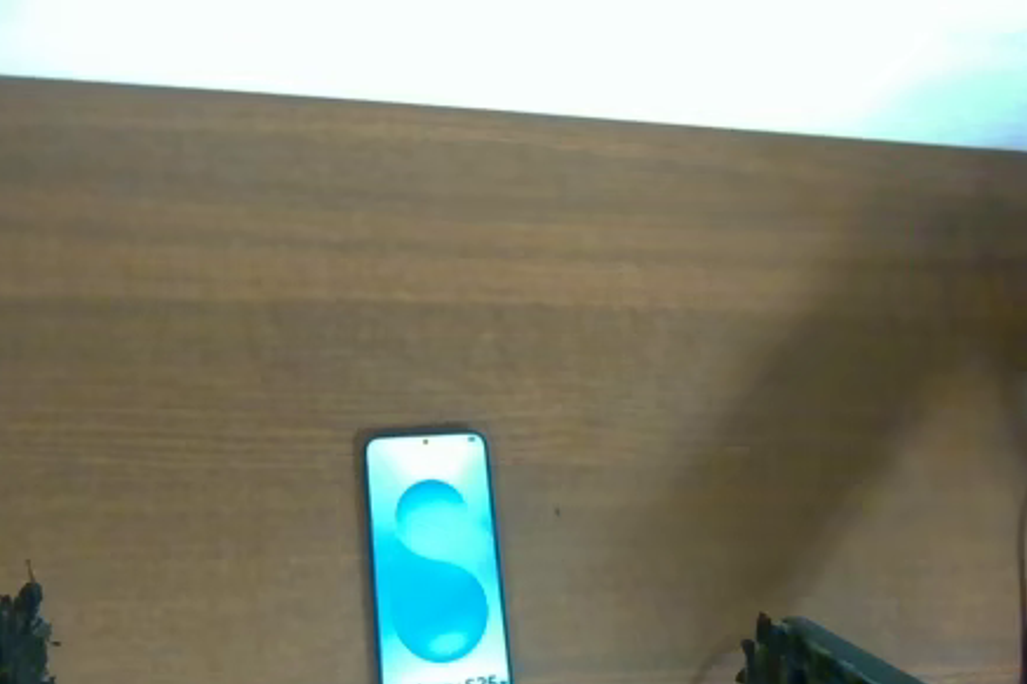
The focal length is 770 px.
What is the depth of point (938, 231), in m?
0.598
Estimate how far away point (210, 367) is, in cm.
45.9
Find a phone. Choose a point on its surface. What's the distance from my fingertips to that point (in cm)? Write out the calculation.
Where the fingertips would meet: at (405, 652), depth ≈ 9.5 cm
Phone: at (428, 494), depth ≈ 45.3 cm
Forward = object depth - fingertip depth = 45.3 - 9.5 = 35.8 cm
Right of the fingertips ≈ 1.0 cm
Down from the fingertips ≈ 3.3 cm
Total distance = √(forward² + right² + down²) = √(35.8² + 1.0² + 3.3²) = 36.0 cm
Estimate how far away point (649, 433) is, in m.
0.502
